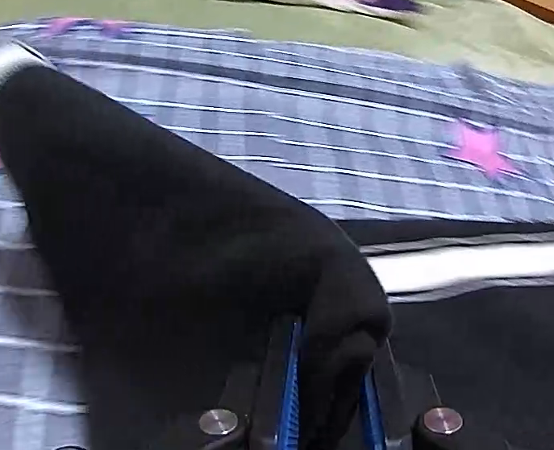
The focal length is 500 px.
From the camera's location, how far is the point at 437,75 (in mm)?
659

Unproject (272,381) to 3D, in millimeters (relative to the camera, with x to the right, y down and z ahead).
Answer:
(-1, 29, 88)

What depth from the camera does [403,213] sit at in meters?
0.43

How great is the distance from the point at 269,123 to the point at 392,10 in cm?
46.3

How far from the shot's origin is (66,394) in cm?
25.3

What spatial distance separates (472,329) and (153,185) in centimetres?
23.8

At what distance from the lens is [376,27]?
77.2cm

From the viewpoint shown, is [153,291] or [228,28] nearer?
[153,291]

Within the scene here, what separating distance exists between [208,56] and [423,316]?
0.35 metres

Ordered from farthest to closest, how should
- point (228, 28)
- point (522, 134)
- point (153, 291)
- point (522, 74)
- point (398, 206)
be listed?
point (522, 74), point (228, 28), point (522, 134), point (398, 206), point (153, 291)

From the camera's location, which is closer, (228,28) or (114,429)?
(114,429)

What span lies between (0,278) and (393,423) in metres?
0.30

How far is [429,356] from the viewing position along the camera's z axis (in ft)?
0.96

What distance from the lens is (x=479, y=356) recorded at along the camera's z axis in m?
0.30

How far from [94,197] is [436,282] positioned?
0.24 meters

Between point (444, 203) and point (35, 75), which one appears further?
point (444, 203)

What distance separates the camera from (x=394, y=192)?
1.478 feet

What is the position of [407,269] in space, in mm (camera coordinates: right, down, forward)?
(89, 31, 333)

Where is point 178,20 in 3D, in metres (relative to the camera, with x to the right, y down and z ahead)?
(-0.142, -0.283, 0.646)

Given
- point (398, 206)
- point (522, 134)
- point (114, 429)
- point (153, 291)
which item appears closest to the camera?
point (153, 291)

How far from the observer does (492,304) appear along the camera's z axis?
1.059ft

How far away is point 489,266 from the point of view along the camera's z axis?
13.61 inches

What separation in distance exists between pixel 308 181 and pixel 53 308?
0.24m
